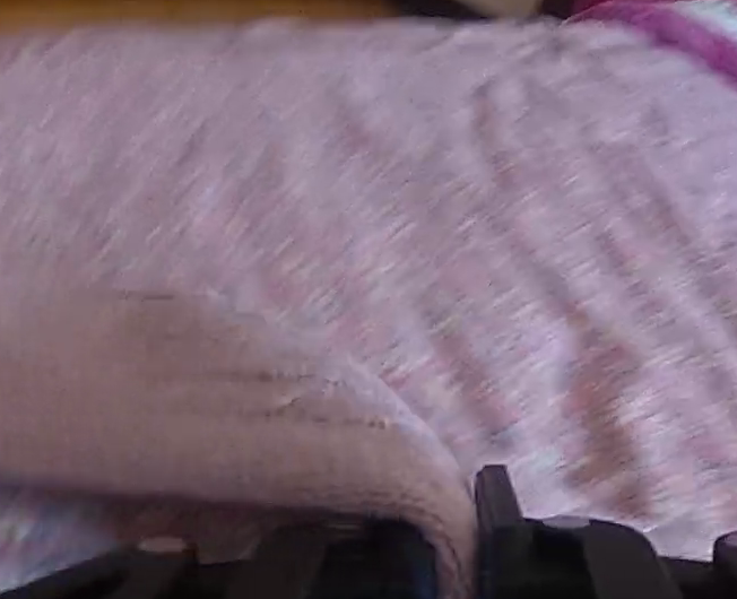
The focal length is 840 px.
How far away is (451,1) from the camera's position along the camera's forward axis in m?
2.363

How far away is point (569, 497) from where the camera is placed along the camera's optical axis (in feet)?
0.786

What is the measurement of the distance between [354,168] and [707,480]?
20.8cm

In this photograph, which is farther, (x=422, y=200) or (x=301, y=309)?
(x=422, y=200)

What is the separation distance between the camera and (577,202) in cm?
45.7

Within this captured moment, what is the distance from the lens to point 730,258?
18.63 inches

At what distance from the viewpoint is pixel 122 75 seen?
0.395 metres

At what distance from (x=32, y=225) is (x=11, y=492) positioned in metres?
0.118

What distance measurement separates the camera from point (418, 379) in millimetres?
265

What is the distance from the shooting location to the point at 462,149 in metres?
0.467

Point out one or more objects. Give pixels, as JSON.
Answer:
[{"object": "sweater", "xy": [165, 375]}]

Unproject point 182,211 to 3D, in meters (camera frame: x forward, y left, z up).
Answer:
(0.301, 0.068, 0.032)

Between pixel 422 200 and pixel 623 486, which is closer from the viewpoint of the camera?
pixel 623 486

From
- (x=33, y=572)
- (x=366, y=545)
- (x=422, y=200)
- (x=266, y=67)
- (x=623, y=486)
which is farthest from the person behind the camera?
(x=266, y=67)

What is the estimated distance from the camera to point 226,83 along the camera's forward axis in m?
0.425

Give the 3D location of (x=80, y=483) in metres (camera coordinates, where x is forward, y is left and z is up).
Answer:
(0.169, 0.062, -0.039)

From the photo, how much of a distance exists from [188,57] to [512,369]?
269 millimetres

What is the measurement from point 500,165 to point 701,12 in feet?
3.444
